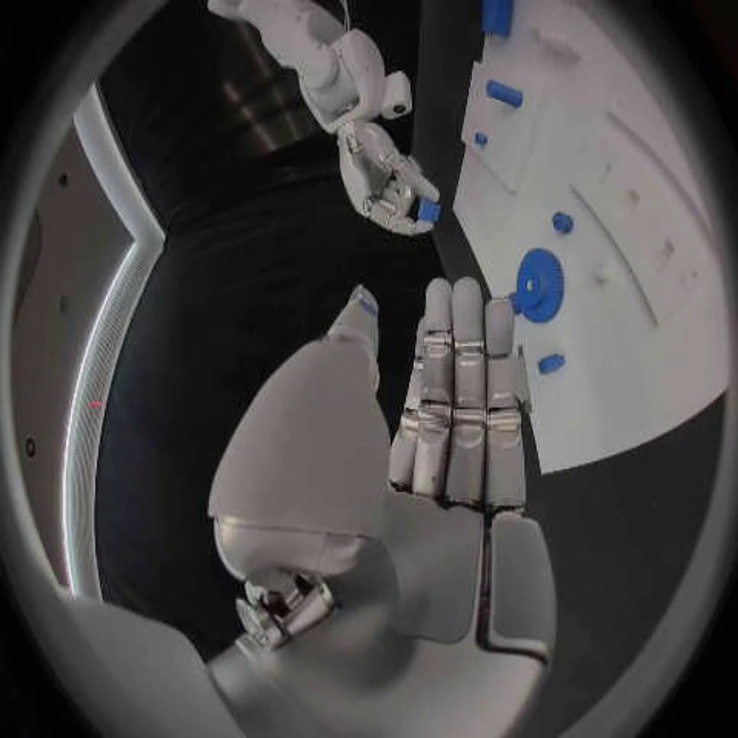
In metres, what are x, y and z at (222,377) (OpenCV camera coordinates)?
(-0.542, 0.024, 0.638)

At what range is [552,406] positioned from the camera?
0.545ft

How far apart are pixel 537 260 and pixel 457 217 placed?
0.759ft

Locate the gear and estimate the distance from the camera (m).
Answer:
(540, 283), 0.153 m

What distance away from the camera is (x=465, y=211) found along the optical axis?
0.999 feet

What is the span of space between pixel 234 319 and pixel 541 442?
956 millimetres

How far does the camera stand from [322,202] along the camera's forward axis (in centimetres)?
102.0

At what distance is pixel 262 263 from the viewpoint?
0.842 m

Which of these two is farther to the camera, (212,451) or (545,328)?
(212,451)

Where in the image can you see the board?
(615,231)

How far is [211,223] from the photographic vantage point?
1021 mm

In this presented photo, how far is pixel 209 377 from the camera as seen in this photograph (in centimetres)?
63.5

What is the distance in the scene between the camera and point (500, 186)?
0.646 ft

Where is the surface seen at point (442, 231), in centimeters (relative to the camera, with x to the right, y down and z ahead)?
(16.3, -26.1, 43.9)

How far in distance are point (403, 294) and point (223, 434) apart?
0.739m

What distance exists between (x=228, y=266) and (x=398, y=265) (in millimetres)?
832

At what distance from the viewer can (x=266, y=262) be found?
33.15 inches

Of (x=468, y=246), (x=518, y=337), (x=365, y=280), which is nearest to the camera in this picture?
(x=518, y=337)

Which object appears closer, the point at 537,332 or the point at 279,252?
the point at 537,332
